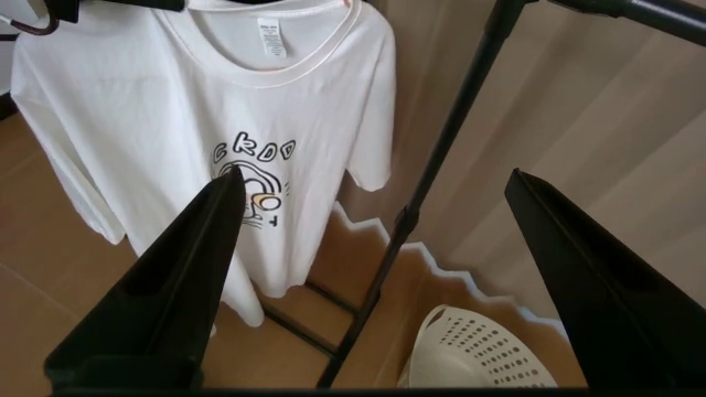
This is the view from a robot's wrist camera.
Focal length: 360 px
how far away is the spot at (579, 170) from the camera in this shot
about 0.834 m
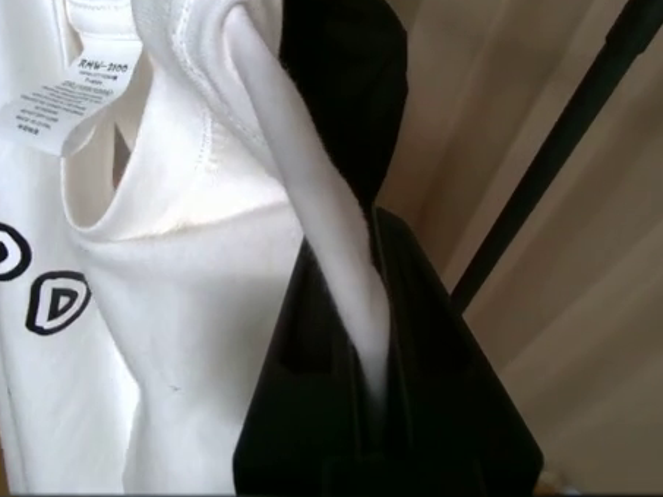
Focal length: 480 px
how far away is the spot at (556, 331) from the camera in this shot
about 0.982 m
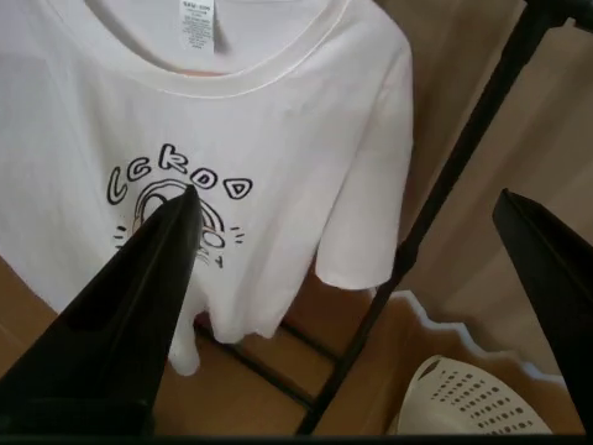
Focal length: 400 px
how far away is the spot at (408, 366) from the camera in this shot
about 1.300 m
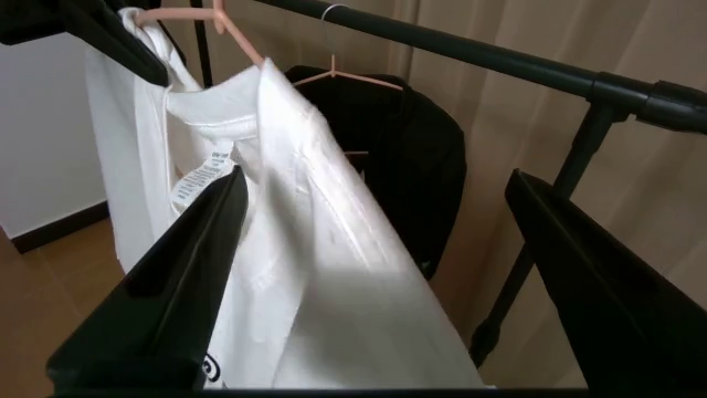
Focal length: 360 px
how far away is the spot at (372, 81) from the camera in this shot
about 0.579 m
